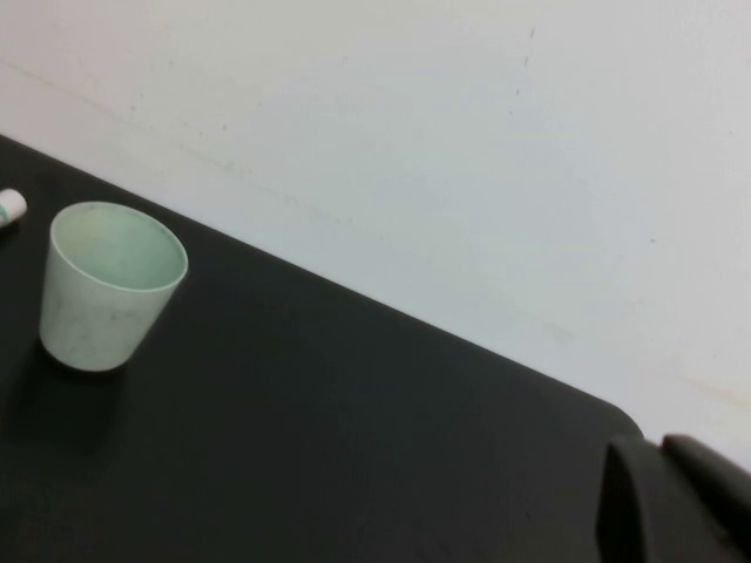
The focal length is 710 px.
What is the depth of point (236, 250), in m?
0.626
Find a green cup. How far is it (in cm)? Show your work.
Location: (115, 263)
Endpoints: (104, 369), (124, 206)
Span in the image = sqrt((124 - 104)^2 + (369 - 206)^2) = 164 px
True span: about 10.4 cm
Depth = focal length * true span / span in the image = 710 * 10.4 / 164 = 45.0 cm
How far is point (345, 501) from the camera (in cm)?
47.4
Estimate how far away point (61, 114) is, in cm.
58.6
